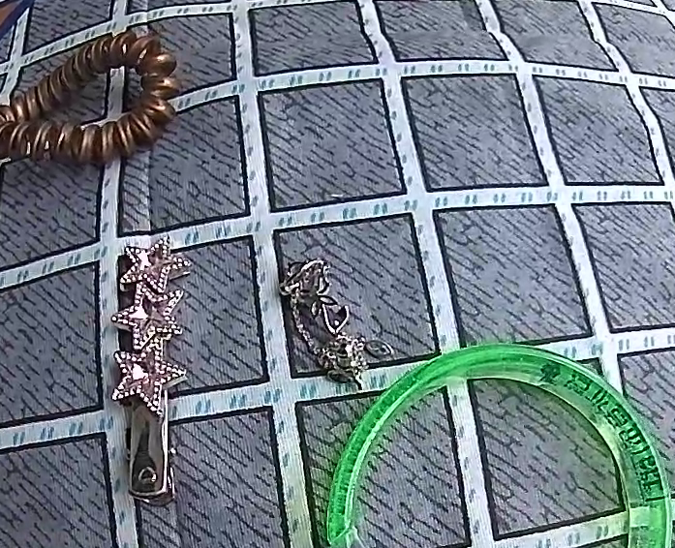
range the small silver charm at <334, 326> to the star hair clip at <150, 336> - 4.2 cm
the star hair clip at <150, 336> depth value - 13.1 cm
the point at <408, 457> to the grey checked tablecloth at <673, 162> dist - 12.3 cm
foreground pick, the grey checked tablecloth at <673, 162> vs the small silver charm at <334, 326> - the small silver charm
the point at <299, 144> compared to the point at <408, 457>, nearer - the point at <408, 457>
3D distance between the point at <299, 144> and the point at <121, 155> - 4.9 cm
